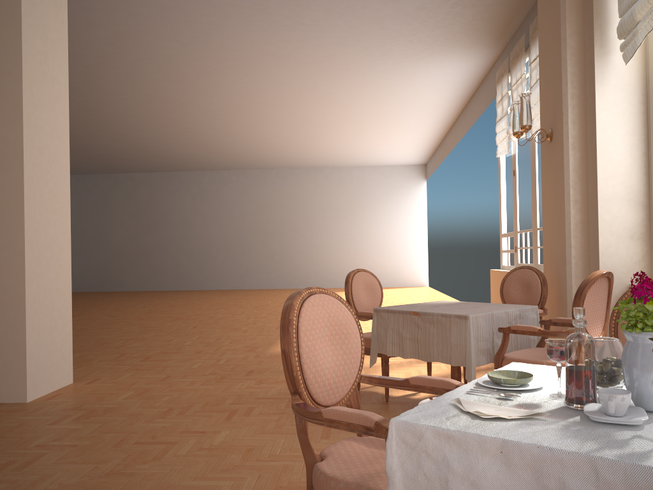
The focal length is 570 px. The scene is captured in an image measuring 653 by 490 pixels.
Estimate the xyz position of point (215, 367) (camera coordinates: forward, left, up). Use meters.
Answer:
(5.39, 1.05, -1.10)

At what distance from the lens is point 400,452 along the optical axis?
47.5 inches

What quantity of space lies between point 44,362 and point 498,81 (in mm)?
6740

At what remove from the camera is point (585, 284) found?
301cm

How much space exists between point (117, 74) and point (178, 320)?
4116 millimetres

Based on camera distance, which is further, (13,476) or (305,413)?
(13,476)

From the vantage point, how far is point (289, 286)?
18769 mm

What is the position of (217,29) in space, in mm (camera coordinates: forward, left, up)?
(7330, 1409, 2879)

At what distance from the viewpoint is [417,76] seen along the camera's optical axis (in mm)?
9388

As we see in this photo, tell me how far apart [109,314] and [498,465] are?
1091 cm

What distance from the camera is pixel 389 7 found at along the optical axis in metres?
6.78

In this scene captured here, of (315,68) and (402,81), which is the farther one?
(402,81)

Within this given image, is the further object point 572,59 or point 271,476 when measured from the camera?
point 572,59

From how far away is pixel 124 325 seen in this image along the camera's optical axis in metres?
9.07

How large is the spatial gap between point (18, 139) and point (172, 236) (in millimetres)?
15162

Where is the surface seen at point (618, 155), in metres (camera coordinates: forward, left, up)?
(3.94, -2.04, 0.67)

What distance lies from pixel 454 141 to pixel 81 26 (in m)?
8.23

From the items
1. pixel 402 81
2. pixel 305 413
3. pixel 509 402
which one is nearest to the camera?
pixel 509 402

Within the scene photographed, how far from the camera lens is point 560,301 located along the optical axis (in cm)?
431

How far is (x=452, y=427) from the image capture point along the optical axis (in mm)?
1151

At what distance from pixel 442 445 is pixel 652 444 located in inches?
14.9

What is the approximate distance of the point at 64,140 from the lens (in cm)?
474

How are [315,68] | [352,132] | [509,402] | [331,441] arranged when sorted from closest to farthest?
[509,402], [331,441], [315,68], [352,132]
